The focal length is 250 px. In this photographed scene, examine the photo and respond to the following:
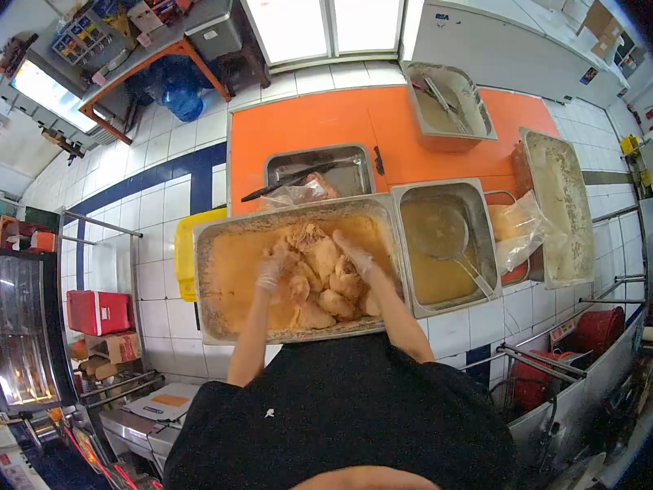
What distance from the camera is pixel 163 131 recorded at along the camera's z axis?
1703mm

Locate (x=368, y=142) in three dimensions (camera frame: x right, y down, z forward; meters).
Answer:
(0.136, -0.327, 0.753)

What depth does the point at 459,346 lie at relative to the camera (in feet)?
4.44

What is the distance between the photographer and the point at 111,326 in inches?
46.78

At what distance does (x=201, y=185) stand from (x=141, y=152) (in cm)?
86.6

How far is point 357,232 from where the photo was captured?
0.70 metres

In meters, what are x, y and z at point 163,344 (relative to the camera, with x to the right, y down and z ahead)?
(-1.210, 0.749, 1.485)

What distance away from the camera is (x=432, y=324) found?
1.39 m

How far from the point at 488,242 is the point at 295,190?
1.750 ft

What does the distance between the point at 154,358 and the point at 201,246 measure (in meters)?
1.53

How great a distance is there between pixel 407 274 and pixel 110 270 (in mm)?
2118

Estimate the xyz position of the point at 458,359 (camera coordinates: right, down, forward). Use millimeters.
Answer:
(859, 732, 1341)

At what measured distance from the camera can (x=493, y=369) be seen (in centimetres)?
127.5

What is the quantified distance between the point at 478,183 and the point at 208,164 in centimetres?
175.5

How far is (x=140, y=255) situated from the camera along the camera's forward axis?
157.8 cm

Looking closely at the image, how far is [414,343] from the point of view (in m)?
0.44

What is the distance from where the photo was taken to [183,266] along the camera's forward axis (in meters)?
0.98

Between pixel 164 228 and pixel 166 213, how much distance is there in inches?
4.55
